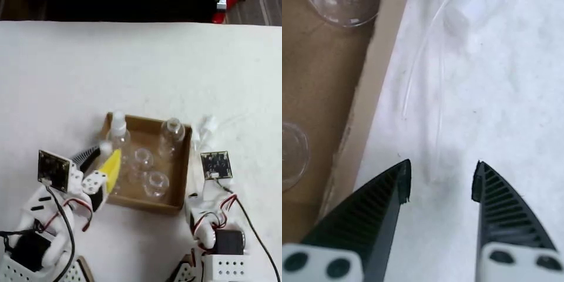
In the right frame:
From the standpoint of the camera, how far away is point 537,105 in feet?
0.47

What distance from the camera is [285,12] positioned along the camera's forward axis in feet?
0.48

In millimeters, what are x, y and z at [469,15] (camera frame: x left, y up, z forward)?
(-26, 70, 147)

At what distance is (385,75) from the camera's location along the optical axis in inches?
5.71

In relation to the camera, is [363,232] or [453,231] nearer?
[363,232]

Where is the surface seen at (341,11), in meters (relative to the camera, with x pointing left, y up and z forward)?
(0.044, 0.071, 0.146)

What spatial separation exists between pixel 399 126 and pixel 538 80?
0.262 feet

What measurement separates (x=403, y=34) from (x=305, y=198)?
10.4cm

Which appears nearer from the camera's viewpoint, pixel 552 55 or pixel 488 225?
pixel 488 225

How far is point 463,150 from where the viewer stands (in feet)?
0.47

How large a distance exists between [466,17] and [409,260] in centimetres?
13.5

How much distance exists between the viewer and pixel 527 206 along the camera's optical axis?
0.10m

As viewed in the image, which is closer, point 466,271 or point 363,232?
point 363,232

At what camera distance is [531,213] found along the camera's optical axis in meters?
0.09

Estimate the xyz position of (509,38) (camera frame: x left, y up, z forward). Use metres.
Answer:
(-0.048, 0.057, 0.146)

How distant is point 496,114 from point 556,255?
83mm

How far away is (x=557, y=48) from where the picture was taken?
0.14 metres

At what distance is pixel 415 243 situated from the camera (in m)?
0.14

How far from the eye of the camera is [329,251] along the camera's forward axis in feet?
0.25

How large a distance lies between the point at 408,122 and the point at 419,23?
55mm

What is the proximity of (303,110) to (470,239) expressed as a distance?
0.11m
